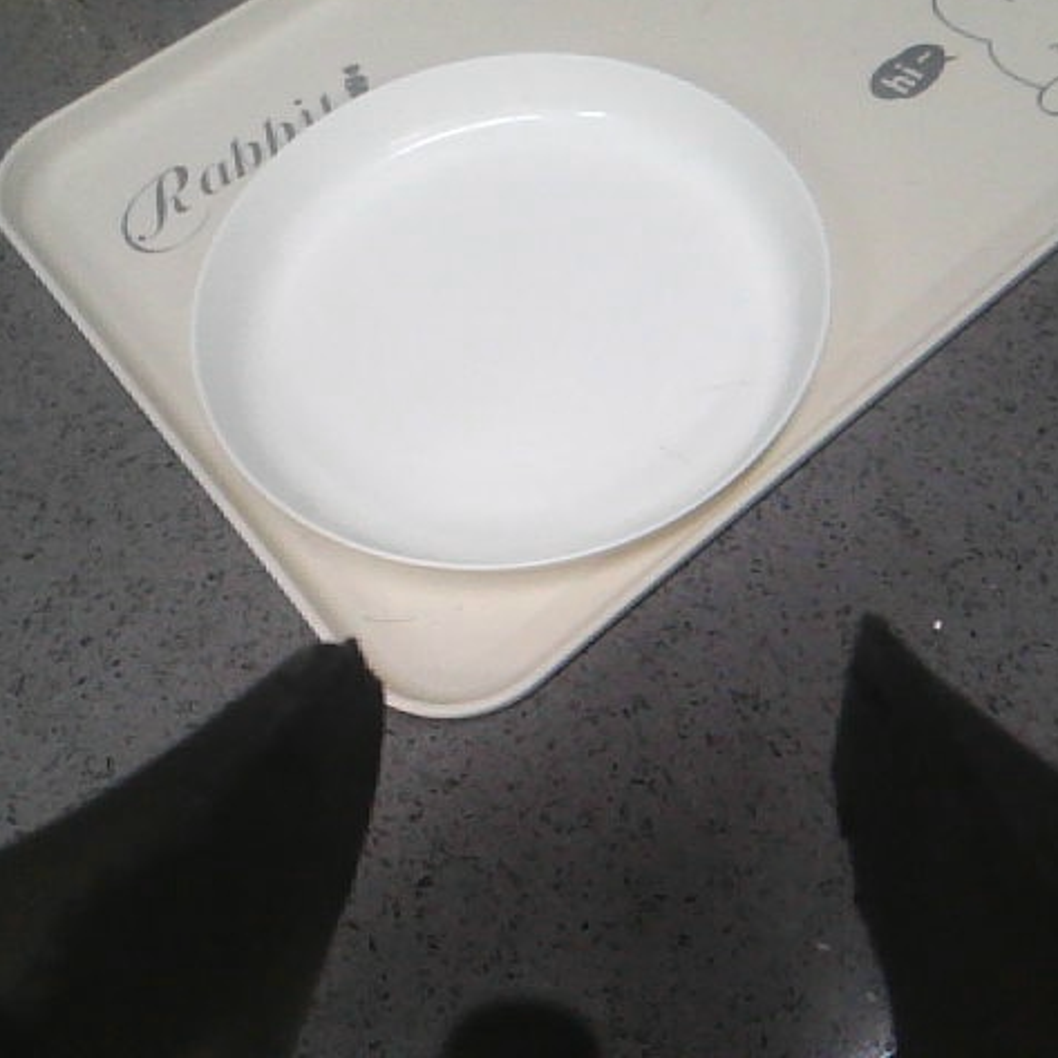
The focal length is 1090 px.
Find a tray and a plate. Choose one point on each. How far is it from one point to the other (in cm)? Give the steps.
Tray: pixel (956, 124), depth ≈ 36.0 cm
Plate: pixel (513, 307), depth ≈ 33.5 cm
Difference in the image plane ≈ 15.6 cm
Depth difference = 36.0 - 33.5 = 2.5 cm
Straight-line distance = √(difference in the image plane² + depth difference²) = √(15.6² + 2.5²) = 15.8 cm
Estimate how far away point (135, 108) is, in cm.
39.1
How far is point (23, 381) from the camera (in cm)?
34.1
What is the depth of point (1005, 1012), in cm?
8.2
